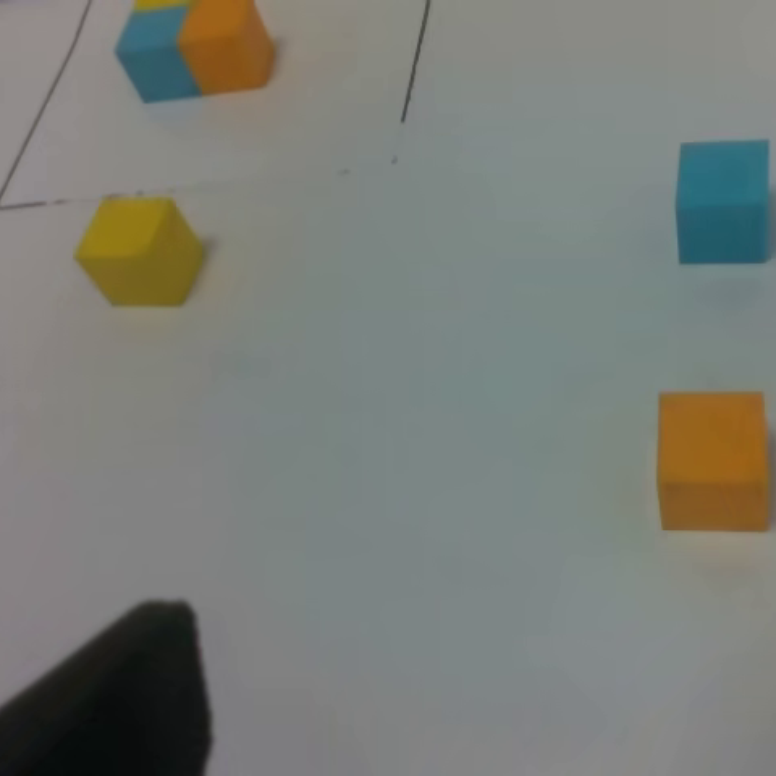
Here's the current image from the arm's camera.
How far does the loose blue cube at column 725, row 201 lie from the point of view of this shot, in meters? Reply in plain English.
The camera is separated from the loose blue cube at column 725, row 201 by 0.433 m.
Compute the depth of the loose orange cube at column 715, row 461 in camera coordinates. Give it in meters. Reply in plain English.
The distance between the camera and the loose orange cube at column 715, row 461 comes out to 0.359 m.
Planning a pinch grasp on the loose blue cube at column 725, row 201: how wide is it, in meters? Reply in plain English.
The true width of the loose blue cube at column 725, row 201 is 0.040 m.
Grasp planning: width of the loose orange cube at column 715, row 461, in meters? Reply in plain English.
A gripper closing on the loose orange cube at column 715, row 461 needs an opening of about 0.039 m.
